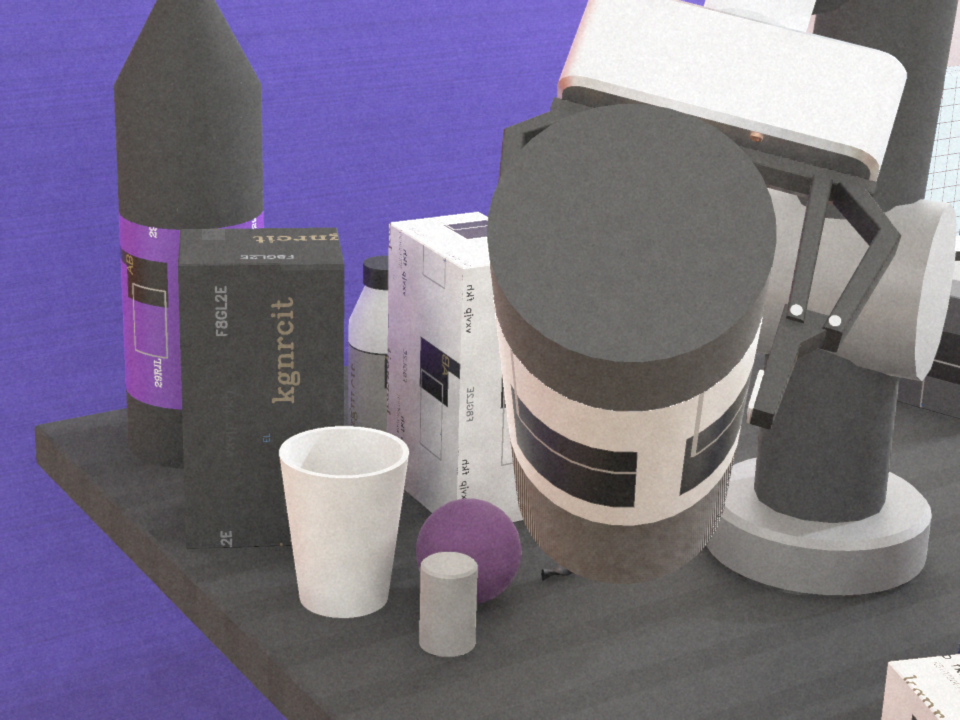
Prompt: the depth at the cylinder at <448, 604>?
Response: 95.0cm

Prompt: Looking at this photo, is the surface at <458, 182> farther from the camera than the box at <447, 364>?
Response: yes

Prompt: How much distance separates the camera from the surface at <369, 701>?
Response: 92.0cm

Prompt: How far from the camera would you say the cup at <344, 515> is?
Response: 96.9cm

Prompt: How far into the scene is the surface at <380, 557>, counting from the camera?
Response: 99.1cm

Prompt: From the camera's point of view, which is nearer: the surface at <464, 689> or the surface at <141, 102>?
Response: the surface at <464, 689>

Prompt: Range to the surface at <365, 430>?
Response: 101.8cm

